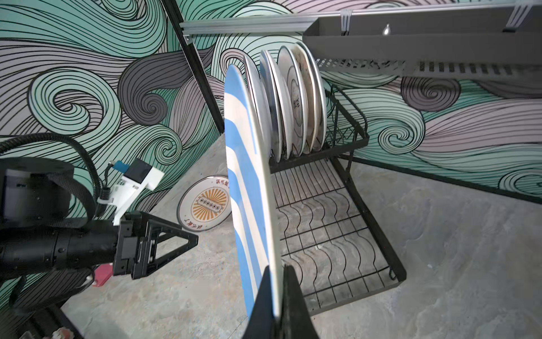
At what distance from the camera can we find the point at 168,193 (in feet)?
2.239

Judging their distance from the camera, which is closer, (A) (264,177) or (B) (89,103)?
(A) (264,177)

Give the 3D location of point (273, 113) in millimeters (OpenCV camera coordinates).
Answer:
(-8, -83, 317)

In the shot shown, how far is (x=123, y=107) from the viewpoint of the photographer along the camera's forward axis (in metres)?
0.561

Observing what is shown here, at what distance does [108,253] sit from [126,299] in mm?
340

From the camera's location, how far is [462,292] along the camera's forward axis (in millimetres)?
388

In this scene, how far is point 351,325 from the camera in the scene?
0.380 metres

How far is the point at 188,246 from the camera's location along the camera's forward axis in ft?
0.969

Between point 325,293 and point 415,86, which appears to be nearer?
point 325,293

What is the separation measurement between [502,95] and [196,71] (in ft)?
2.899

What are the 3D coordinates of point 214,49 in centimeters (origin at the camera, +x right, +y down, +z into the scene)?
(-22.3, -38.1, 65.9)

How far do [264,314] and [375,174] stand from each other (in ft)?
2.056

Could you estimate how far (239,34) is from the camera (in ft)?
1.909

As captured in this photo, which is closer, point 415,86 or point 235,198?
point 235,198

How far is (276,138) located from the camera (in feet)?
1.080

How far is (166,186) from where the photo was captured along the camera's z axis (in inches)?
29.16

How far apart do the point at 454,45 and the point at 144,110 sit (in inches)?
30.15
